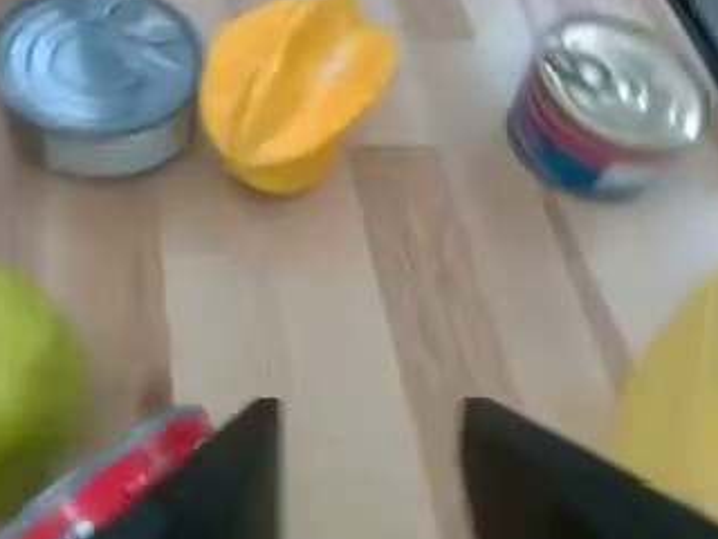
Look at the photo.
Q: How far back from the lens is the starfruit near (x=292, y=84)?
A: 11 inches
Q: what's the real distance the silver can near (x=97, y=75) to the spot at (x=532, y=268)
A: 8 inches
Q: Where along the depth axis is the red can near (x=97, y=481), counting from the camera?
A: 6 inches
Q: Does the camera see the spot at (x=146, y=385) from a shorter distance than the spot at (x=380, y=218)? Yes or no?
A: Yes
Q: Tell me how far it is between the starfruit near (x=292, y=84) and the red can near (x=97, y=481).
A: 7 inches
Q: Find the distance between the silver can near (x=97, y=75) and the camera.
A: 11 inches
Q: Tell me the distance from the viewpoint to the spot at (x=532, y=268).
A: 13 inches
